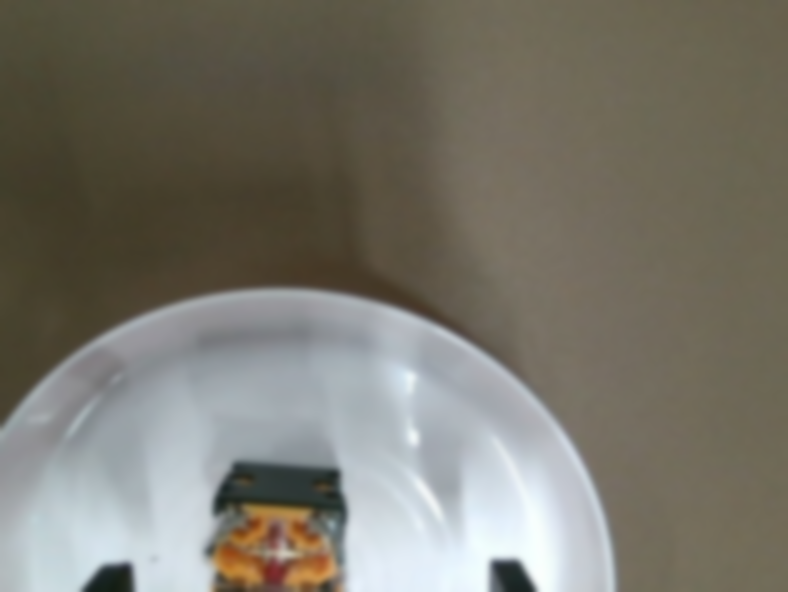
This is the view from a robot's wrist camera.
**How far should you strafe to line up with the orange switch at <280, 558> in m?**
left by 0.008

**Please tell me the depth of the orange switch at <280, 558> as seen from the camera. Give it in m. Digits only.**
0.155

